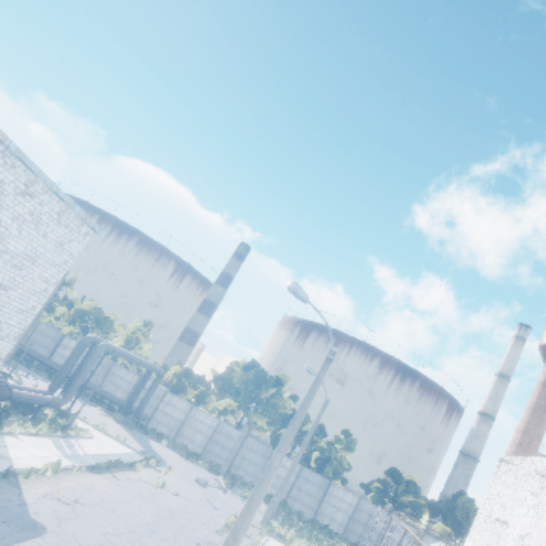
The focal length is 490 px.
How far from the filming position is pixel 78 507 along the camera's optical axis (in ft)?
58.4

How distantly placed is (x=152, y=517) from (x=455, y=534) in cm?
3422

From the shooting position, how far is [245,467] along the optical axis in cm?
4298

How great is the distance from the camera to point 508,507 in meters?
10.0

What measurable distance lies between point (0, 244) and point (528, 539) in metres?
26.7

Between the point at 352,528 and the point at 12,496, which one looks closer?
the point at 12,496

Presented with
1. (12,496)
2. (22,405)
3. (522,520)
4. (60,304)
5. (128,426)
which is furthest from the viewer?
(60,304)

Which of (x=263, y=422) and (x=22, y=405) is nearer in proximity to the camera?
(x=22, y=405)

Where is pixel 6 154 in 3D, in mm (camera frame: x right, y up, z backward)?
(-12133, 5268, -24695)

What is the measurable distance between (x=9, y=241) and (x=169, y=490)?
15.6 meters

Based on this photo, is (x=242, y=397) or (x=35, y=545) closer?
(x=35, y=545)

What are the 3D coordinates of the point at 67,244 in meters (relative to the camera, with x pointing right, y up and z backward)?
(-12.13, 1.47, -31.14)

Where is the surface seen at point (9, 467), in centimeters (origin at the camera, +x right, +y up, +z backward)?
(-890, -680, -1718)

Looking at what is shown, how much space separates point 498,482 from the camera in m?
11.3

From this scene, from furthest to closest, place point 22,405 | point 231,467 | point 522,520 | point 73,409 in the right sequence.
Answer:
point 231,467
point 73,409
point 22,405
point 522,520

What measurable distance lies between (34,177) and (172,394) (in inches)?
1003

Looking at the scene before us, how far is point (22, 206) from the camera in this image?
87.9ft

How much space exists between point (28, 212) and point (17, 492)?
15488 millimetres

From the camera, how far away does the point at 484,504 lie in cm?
1146

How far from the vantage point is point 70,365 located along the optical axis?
30.6 m

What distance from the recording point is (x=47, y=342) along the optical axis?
49.0 m

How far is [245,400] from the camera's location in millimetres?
45753

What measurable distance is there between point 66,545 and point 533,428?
246 ft
